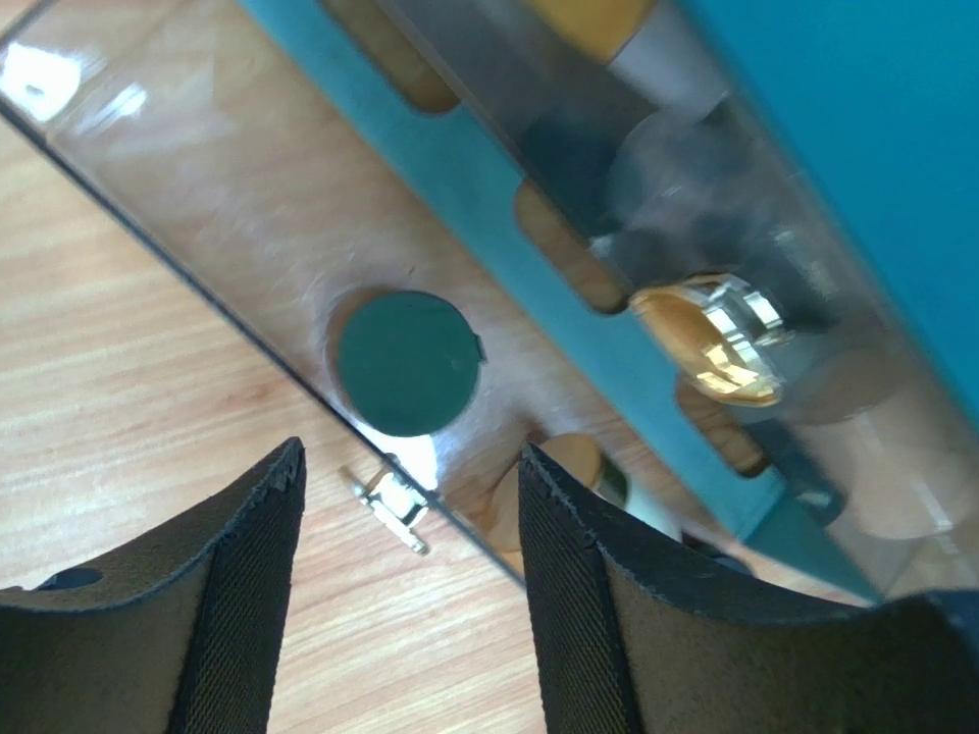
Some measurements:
If a robot mixed up left and right and fetched what it thought was the right one of the gold-lidded jar and the dark green round compact in this image, which would it bring, the gold-lidded jar or the dark green round compact?

the dark green round compact

If the dark green round compact and the gold-lidded jar swapped places, which way would the gold-lidded jar have to move across the image, left or right?

left

Suppose scene points in front of the lens get negative z values. Which object's z is the minimum of the two, the gold-lidded jar or the dark green round compact?

the dark green round compact

Suppose a depth sensor's output is colored so far things are bright and near things are dark. Which of the dark green round compact or the gold-lidded jar shows up brighter?

the dark green round compact

